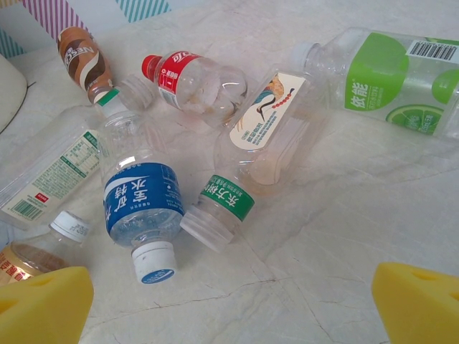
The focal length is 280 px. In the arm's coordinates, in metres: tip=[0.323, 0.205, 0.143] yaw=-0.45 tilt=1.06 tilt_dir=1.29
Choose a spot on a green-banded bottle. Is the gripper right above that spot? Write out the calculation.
Green-banded bottle: pixel (252, 158)
Spot straight below the gripper: (285, 318)
Offset right in the picture: about -0.005 m
Offset up in the picture: about 0.102 m
Picture right, in the arm's axes = (cos(yaw), sin(yaw)) = (cos(-0.45), sin(-0.45)) = (0.900, -0.435)
Picture up, in the arm's axes = (-sin(yaw), cos(yaw)) = (0.435, 0.900)
Move = offset right * picture right + offset up * picture up = -0.005 * (0.900, -0.435) + 0.102 * (0.435, 0.900) = (0.040, 0.094) m
New position = tip + move = (0.323, 0.205) + (0.040, 0.094) = (0.363, 0.299) m
Distance to move = sqrt(0.040^2 + 0.094^2) = 0.102 m
Lined up (within 0.02 m)? 0.102 >= 0.02, so no
